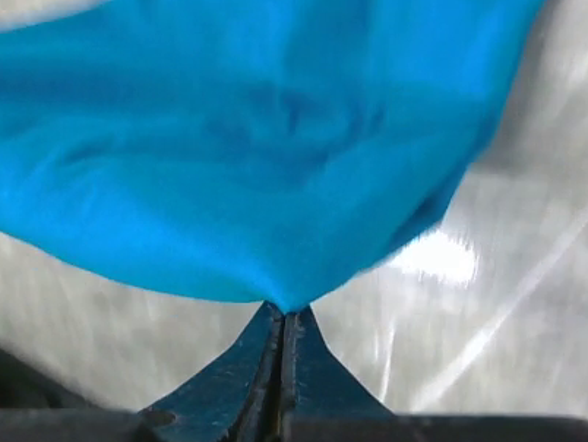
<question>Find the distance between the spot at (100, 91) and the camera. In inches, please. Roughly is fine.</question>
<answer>10 in</answer>
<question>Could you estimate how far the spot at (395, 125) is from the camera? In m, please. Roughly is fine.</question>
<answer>0.24 m</answer>
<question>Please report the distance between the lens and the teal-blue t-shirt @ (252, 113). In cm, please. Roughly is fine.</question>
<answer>25 cm</answer>
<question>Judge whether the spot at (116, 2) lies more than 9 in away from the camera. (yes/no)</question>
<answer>yes</answer>
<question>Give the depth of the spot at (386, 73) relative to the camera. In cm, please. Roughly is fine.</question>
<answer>25 cm</answer>
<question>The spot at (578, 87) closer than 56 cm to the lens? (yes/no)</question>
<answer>yes</answer>
